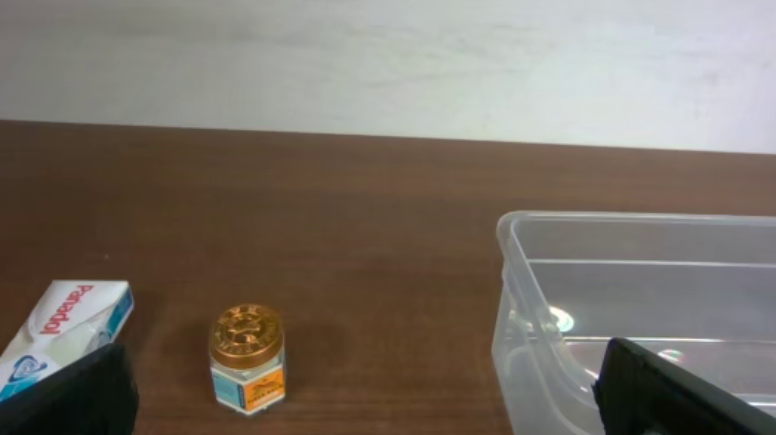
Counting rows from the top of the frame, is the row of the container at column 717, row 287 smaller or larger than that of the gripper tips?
smaller

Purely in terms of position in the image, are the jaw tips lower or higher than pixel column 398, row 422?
higher

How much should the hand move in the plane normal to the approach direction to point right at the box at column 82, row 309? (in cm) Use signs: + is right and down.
(-17.8, 11.8)

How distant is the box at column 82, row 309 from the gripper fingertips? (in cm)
26.8

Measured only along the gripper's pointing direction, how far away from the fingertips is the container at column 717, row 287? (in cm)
18.2

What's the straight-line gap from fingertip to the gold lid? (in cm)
18.0

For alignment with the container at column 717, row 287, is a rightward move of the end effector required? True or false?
true

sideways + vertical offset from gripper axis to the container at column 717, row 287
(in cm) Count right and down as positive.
(22.4, 11.6)

